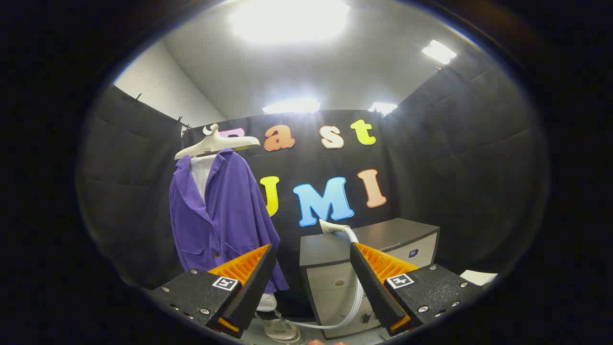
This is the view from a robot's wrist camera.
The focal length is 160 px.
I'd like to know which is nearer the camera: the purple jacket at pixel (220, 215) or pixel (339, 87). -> the purple jacket at pixel (220, 215)
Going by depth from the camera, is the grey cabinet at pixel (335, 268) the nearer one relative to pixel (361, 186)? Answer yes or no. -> yes
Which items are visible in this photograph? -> The photograph shows a purple garment on a hanger, a white device with a hose, a grey cabinet, colourful letters and black curtains.
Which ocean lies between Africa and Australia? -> The Indian Ocean lies between Africa and Australia.
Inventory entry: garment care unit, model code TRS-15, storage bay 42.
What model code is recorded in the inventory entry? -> Model code TRS-15
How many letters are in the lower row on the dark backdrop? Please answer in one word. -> Three
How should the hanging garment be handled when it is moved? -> It should be lifted by its hanger and kept clear of the floor so that the fabric does not crease or become soiled.
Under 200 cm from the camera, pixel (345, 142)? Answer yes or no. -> yes
